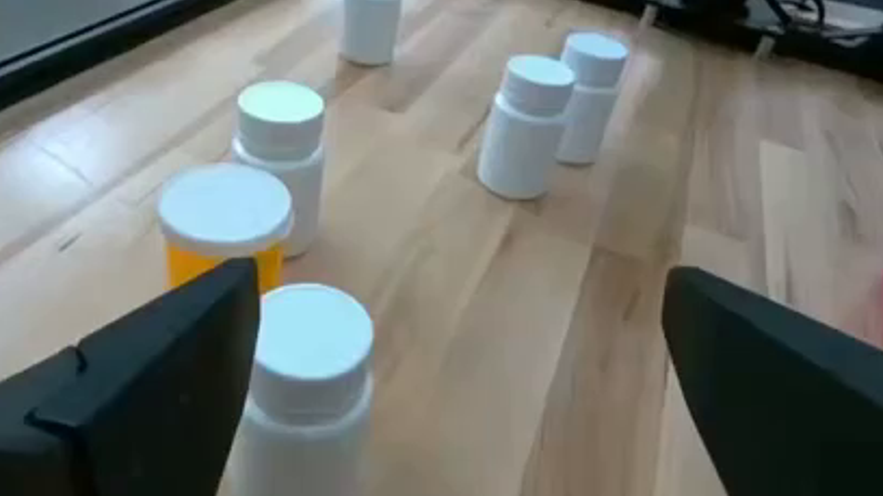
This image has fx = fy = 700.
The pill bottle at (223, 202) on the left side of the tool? Yep
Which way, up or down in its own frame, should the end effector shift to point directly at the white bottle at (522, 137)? Down
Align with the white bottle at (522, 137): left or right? Right
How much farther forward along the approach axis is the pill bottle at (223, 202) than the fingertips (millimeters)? About 122 mm
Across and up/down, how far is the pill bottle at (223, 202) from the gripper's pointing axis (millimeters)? 73 mm left and 32 mm down
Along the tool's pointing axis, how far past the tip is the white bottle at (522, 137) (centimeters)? About 25.1 cm
